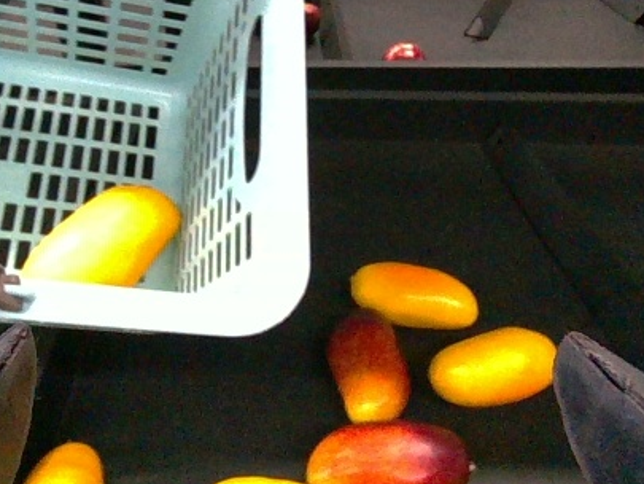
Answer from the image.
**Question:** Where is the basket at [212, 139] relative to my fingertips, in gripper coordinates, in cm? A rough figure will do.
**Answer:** left: 3 centimeters; down: 10 centimeters; forward: 32 centimeters

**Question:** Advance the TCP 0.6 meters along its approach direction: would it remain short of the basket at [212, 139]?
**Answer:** nope

